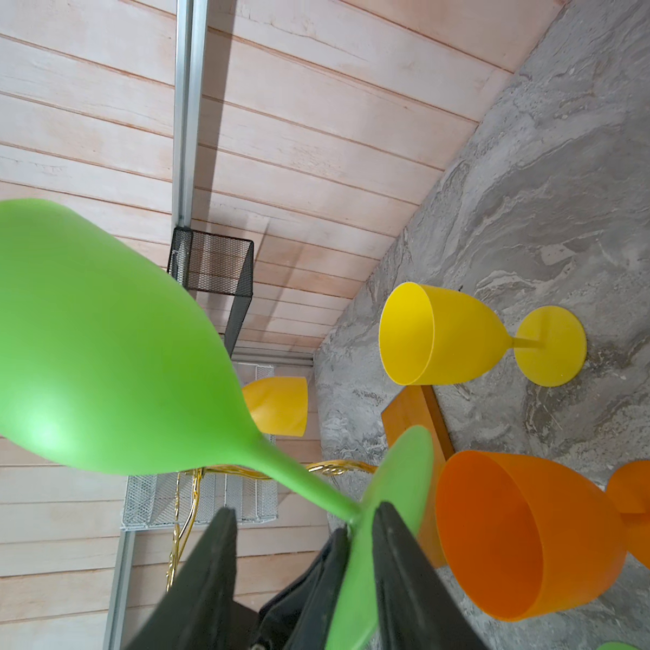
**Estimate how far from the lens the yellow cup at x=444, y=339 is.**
The yellow cup at x=444, y=339 sits about 28.2 centimeters away.

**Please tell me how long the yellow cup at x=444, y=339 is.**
Around 11.2 centimeters, longest side.

